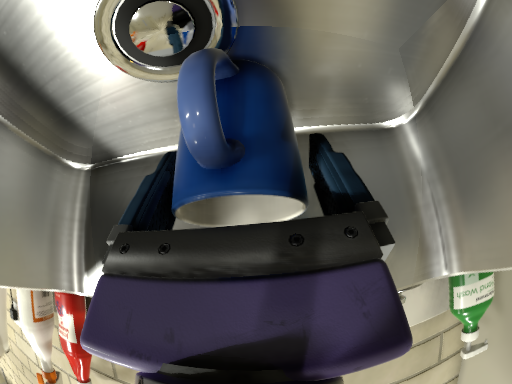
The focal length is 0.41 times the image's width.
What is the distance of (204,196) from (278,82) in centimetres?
9.3

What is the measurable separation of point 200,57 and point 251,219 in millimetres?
118

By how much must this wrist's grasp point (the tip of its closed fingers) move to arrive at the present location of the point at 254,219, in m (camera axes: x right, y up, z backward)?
(0.008, -0.046, -0.006)

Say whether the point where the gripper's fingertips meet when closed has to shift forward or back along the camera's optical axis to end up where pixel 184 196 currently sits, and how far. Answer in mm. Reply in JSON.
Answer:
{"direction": "back", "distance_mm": 59}

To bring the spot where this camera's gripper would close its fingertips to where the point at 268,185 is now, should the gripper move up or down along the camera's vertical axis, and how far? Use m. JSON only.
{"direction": "down", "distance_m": 0.022}

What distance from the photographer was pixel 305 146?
0.661ft

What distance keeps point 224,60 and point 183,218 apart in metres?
0.09

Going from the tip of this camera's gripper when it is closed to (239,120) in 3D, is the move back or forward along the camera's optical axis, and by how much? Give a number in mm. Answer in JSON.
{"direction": "back", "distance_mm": 53}

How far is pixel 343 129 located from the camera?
200 mm

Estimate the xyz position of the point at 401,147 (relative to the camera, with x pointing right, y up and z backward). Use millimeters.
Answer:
(155, 47, -184)

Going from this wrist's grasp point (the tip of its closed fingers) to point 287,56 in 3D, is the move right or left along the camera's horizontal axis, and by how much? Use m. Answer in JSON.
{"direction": "right", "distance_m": 0.030}

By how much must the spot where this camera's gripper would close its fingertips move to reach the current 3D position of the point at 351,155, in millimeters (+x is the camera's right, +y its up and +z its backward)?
(104, 11, -43)

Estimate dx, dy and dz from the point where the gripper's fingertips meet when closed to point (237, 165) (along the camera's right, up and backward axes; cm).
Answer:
(0.1, -1.4, 6.2)

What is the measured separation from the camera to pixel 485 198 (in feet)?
0.32

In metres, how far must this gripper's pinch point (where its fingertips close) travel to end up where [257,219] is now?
0.05

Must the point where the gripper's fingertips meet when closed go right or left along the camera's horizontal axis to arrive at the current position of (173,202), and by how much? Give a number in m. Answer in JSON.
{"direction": "left", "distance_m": 0.033}

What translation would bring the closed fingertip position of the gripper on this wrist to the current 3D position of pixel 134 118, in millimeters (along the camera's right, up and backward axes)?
(-101, 41, -10)

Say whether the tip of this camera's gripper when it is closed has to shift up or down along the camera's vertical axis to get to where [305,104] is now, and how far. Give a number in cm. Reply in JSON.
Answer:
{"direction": "up", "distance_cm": 5.0}

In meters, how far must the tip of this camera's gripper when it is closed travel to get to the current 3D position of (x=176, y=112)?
0.07

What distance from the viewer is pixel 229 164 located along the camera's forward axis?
87 millimetres
